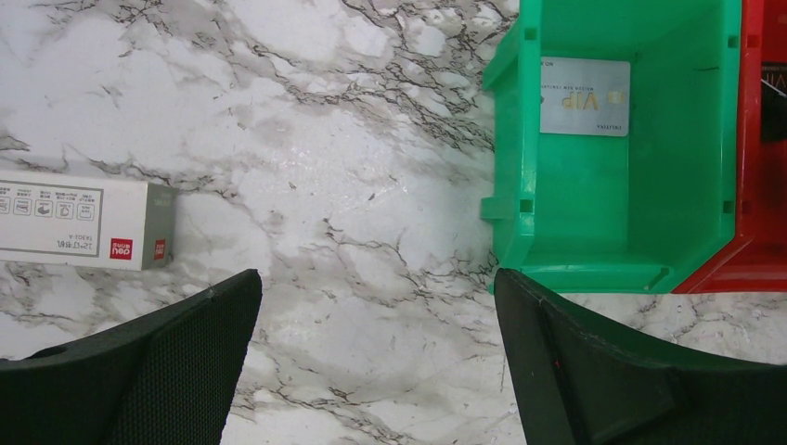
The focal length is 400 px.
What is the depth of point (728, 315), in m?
0.298
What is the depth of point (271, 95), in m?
0.276
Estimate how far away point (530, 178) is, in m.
0.208
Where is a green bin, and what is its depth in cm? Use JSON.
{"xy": [603, 214], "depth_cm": 28.9}
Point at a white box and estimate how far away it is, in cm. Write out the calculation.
Pixel: (78, 222)
Edge pixels: (82, 265), (89, 178)
Apparent size = √((89 - 82)² + (265 - 178)²) = 87 px
True size ≈ 5.2 cm
Depth = focal length · true size / apparent size = 400 · 5.2 / 87 = 23.9 cm
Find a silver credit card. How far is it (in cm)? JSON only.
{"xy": [585, 96], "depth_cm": 28.4}
